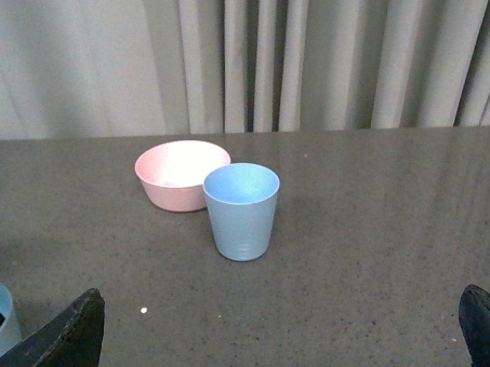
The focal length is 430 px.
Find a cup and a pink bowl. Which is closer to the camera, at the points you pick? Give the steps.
Cup: pixel (240, 191), depth ≈ 46.8 cm
Pink bowl: pixel (173, 170), depth ≈ 58.3 cm
Compare the depths: 46.8 < 58.3
Closer to the camera: cup
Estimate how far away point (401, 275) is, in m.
0.427
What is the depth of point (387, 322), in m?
0.378
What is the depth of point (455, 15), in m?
0.615
